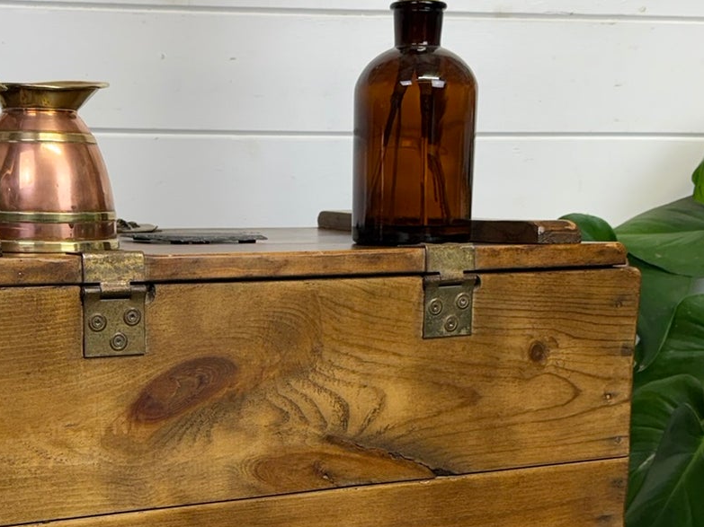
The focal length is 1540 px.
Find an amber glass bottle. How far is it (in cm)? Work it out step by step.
Pixel: (414, 137)
Edges: (410, 241), (421, 3)
Apparent size = √((421 − 410)² + (241 − 3)²) = 238 px
Physical size ≈ 23.3 cm
Depth = focal length × physical size / apparent size = 1540 × 23.3 / 238 = 150.8 cm
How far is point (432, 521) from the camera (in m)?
1.49
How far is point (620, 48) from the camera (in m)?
2.04
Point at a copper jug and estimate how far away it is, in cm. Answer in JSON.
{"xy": [34, 167], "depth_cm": 137.1}
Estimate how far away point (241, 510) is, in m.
1.40
